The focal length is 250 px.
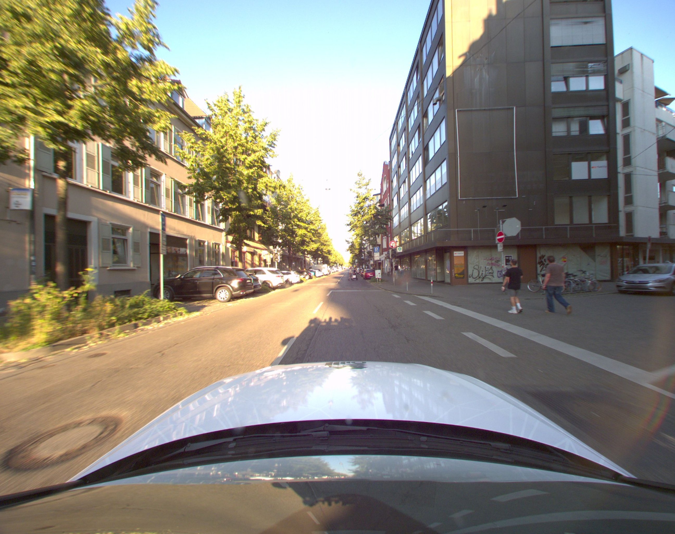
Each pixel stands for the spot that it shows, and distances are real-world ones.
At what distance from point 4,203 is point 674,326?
2067 cm

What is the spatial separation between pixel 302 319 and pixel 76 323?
17.0 ft

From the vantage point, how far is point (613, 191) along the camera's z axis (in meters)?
17.5

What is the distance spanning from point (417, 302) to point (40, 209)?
15962 mm

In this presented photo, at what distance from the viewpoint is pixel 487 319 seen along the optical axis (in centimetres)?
699

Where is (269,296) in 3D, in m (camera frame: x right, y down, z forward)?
(-4.22, 1.79, 14.70)

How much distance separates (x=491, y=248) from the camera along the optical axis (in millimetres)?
17956

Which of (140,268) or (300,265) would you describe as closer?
(140,268)

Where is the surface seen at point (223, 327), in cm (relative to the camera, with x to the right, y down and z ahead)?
(-314, 163, 669)

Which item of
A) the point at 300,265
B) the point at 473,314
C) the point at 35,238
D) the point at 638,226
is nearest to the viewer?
the point at 473,314

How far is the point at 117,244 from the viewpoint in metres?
14.2

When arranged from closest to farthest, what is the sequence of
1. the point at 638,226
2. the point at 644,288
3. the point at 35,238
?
the point at 35,238 < the point at 644,288 < the point at 638,226

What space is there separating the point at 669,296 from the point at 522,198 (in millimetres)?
9160

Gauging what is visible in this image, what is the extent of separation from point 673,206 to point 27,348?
39.7 metres

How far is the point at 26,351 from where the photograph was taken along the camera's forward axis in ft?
15.4

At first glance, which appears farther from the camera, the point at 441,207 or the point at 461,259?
the point at 441,207

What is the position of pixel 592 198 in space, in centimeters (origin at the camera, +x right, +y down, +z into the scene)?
(1886, -501, 1903)

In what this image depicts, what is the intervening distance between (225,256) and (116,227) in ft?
39.2

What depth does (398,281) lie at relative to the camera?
26.2 meters

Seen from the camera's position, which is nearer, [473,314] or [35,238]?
[473,314]

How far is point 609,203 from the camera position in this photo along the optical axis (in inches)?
697

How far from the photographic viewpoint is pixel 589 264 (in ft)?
58.1

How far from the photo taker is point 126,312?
23.4ft
